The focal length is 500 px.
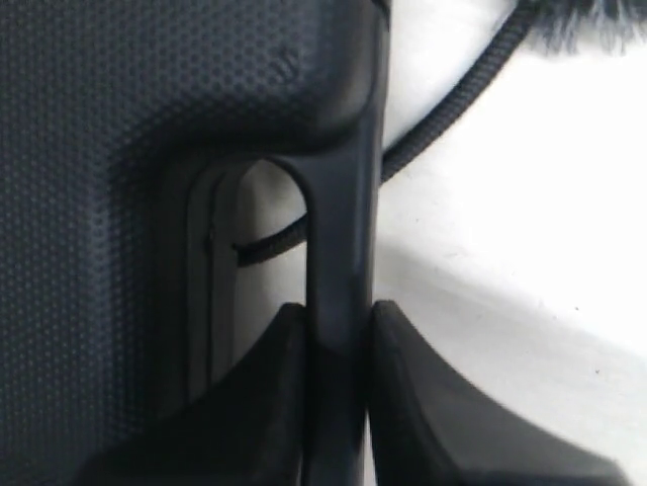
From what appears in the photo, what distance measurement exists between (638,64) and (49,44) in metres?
0.146

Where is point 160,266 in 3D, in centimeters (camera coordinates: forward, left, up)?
(9.8, 3.2, -0.8)

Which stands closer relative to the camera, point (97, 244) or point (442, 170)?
point (97, 244)

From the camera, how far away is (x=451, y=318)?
0.513 feet

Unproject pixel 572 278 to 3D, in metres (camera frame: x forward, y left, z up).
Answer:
(0.150, -0.075, -0.017)

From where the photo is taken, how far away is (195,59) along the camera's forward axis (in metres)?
0.086

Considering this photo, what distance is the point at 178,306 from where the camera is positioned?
10.3cm

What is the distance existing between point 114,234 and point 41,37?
0.120ft

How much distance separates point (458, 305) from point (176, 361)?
0.089m

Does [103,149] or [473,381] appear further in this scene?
[473,381]

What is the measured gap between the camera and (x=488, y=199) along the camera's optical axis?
0.492 ft

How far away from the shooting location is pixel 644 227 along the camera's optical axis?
145 millimetres

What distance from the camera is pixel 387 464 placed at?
0.087 m

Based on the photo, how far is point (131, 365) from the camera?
0.318 ft

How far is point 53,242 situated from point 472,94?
0.113 m

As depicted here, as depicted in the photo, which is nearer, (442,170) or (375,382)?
(375,382)

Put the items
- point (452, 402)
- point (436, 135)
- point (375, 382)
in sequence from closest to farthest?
point (452, 402), point (375, 382), point (436, 135)

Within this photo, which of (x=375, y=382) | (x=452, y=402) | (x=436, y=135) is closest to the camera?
(x=452, y=402)

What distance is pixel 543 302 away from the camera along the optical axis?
0.152 m

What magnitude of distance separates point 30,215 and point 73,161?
0.013m

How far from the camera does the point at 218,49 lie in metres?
0.086

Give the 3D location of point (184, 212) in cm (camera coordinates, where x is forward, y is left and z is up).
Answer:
(10.1, 2.8, 0.2)

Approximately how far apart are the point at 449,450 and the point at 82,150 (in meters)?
0.077
